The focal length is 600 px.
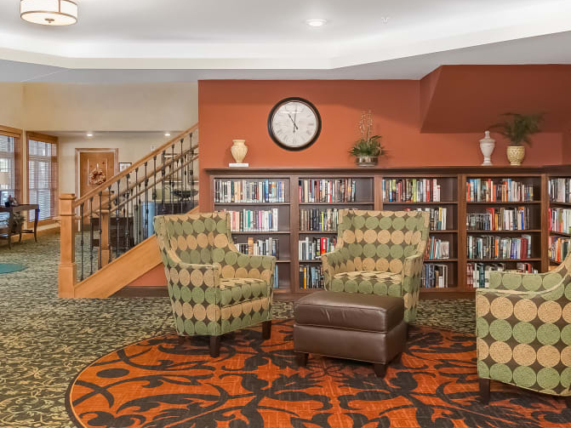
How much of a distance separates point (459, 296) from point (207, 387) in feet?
13.0

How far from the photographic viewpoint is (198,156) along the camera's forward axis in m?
7.35

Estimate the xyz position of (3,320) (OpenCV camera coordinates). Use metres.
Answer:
(-2.83, 1.06, 6.06)

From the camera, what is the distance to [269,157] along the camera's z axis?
742 centimetres

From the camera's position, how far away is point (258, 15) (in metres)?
5.50

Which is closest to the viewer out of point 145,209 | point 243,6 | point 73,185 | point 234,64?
point 243,6

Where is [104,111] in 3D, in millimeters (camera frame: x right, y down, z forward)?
(-4133, -2352, 13527)

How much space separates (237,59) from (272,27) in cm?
76

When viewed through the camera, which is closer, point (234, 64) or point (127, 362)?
point (127, 362)

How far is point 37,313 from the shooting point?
634 cm

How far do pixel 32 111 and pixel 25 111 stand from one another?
0.47 feet

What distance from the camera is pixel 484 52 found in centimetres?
574

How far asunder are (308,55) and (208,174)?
185 cm

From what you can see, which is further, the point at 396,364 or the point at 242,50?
the point at 242,50

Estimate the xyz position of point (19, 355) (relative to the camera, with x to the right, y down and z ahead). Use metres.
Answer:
(-2.13, 1.13, 4.86)

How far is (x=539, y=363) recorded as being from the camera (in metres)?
3.58

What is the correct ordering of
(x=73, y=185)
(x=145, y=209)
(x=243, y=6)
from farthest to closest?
(x=73, y=185) → (x=145, y=209) → (x=243, y=6)

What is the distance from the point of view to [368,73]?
6.89 meters

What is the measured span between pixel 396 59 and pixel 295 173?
70.5 inches

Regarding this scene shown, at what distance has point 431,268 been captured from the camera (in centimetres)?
712

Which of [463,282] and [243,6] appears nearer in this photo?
[243,6]

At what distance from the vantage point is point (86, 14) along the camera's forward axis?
5.40 m

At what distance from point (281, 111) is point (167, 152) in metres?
6.79
